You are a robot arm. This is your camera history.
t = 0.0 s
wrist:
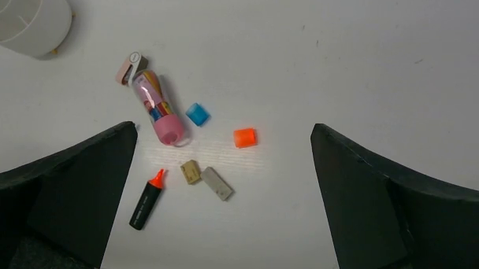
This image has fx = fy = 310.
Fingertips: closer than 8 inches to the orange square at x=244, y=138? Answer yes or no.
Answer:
no
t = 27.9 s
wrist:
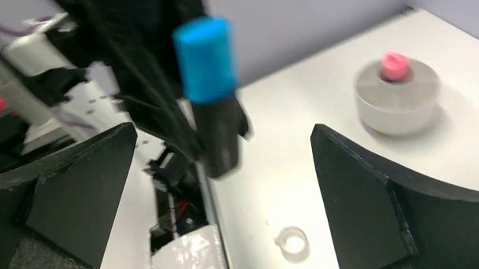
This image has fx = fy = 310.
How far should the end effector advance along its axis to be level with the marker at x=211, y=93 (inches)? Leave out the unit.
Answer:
0.5
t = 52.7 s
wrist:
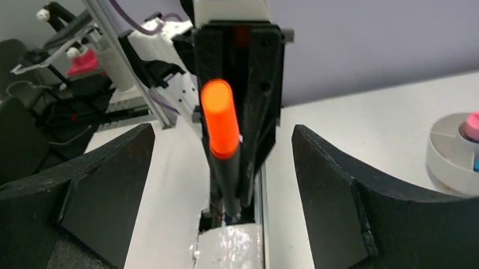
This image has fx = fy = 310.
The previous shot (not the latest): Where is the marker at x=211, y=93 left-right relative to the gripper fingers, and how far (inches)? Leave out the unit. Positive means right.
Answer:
-0.2
